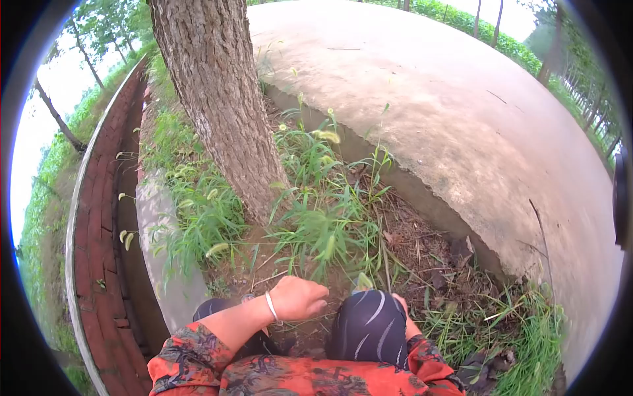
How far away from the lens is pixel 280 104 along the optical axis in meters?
1.08

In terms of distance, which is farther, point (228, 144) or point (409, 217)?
point (409, 217)

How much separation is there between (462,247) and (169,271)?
1.06 metres

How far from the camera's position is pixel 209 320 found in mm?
264

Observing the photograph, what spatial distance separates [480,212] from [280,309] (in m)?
0.71

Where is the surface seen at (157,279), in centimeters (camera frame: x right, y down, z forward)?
(-83.2, 40.6, 72.1)

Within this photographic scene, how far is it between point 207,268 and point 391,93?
1279 millimetres

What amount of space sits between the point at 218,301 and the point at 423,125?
995 mm

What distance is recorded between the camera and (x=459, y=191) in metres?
0.62

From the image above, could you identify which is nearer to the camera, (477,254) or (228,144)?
(228,144)

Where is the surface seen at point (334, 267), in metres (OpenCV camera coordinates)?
(0.051, 0.247, 0.708)

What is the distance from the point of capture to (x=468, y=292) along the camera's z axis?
504 mm

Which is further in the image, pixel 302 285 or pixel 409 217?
pixel 409 217

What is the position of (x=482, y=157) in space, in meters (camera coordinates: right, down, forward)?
(0.753, -0.196, 0.712)

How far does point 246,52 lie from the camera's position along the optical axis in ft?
0.84

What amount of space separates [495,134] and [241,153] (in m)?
1.30

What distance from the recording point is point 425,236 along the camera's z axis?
66.7cm

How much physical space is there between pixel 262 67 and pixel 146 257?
131.7 cm

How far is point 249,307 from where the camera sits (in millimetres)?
292

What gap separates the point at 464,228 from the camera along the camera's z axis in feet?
1.88

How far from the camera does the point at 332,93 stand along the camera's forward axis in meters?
0.95
